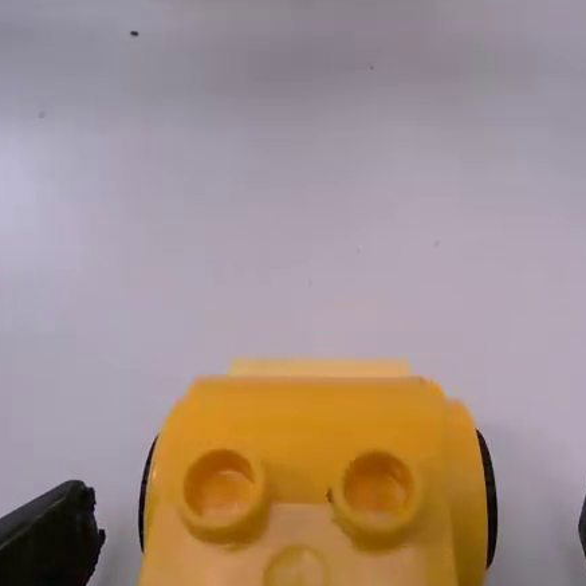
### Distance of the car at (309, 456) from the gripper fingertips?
3.2 centimetres

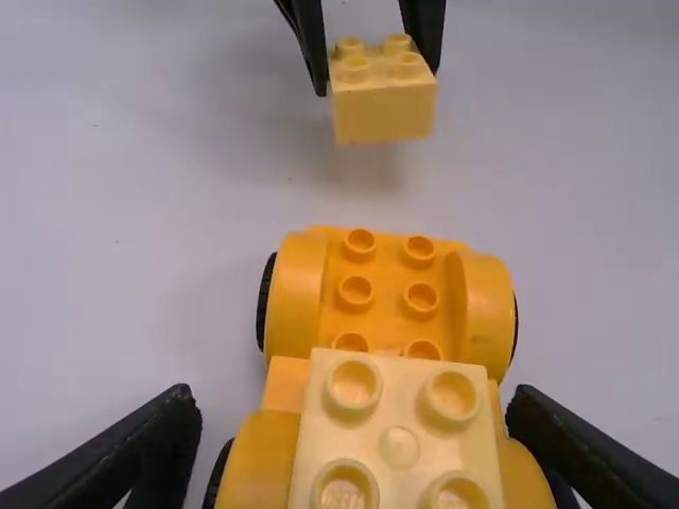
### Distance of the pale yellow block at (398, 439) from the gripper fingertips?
3.1 centimetres

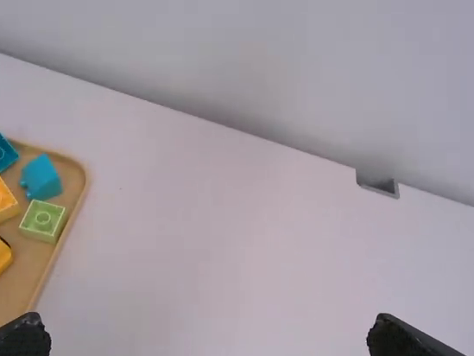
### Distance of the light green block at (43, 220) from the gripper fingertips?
27.8 centimetres

